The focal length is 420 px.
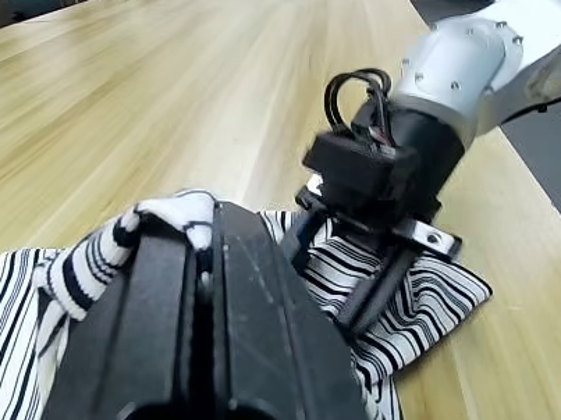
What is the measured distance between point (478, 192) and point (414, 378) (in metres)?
0.20

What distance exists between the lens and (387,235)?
8.68 inches

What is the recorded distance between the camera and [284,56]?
741mm

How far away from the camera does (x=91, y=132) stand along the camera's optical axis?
50.6 cm

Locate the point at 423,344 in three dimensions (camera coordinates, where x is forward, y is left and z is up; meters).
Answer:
(0.245, -0.076, -0.072)

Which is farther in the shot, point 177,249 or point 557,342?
point 557,342

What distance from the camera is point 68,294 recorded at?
0.272 ft

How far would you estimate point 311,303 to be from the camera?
0.07 meters

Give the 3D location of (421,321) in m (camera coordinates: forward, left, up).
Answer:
(0.254, -0.078, -0.063)

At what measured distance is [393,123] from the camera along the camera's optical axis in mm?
238

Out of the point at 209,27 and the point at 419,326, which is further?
the point at 209,27

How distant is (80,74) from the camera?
725 millimetres

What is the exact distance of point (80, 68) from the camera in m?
0.76

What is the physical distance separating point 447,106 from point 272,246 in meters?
0.18

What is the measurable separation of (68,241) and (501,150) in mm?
407

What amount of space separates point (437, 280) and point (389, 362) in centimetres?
7.3

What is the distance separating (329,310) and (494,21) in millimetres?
183

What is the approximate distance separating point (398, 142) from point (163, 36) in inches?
34.73

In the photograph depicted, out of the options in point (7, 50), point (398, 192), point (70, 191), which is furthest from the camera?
point (7, 50)

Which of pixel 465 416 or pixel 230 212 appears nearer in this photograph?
pixel 230 212

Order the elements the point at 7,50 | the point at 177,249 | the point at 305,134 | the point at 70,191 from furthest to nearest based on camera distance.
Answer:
1. the point at 7,50
2. the point at 305,134
3. the point at 70,191
4. the point at 177,249

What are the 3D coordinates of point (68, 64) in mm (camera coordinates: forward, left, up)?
(789, 425, 294)

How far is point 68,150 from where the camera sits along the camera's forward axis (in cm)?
46.1
